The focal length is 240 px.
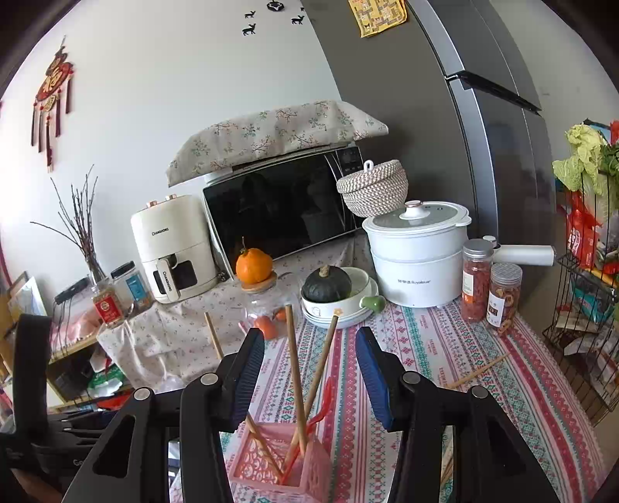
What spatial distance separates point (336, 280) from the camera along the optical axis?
1.582ft

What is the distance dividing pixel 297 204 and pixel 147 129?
710 mm

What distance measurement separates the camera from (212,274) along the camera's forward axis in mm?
677

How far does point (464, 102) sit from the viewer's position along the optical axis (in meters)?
0.381

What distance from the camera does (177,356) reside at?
0.621m

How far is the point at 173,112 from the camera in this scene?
25.83 inches

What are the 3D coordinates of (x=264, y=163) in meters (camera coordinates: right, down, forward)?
(-0.120, -0.278, 0.555)

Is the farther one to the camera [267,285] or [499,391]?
[267,285]

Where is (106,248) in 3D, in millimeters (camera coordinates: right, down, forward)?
(-816, -95, 685)

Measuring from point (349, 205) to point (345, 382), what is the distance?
0.393 m

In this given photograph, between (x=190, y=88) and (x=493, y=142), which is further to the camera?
(x=190, y=88)

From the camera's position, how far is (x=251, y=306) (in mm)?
502

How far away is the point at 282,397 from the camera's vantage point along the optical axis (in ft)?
1.166

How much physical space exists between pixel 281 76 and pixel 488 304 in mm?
1061

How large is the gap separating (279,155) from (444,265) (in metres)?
0.477

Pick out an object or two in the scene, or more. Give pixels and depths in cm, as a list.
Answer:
- pink perforated holder [271, 470]: 20.4 cm

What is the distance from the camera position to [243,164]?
542 mm

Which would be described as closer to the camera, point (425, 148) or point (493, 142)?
point (493, 142)
